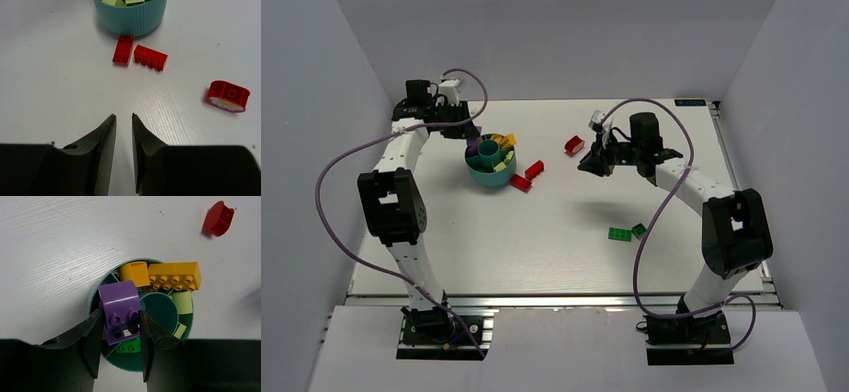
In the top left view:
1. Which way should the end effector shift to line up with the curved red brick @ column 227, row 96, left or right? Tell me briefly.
For the curved red brick @ column 227, row 96, it's right.
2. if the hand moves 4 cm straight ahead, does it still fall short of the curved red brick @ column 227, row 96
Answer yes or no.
yes
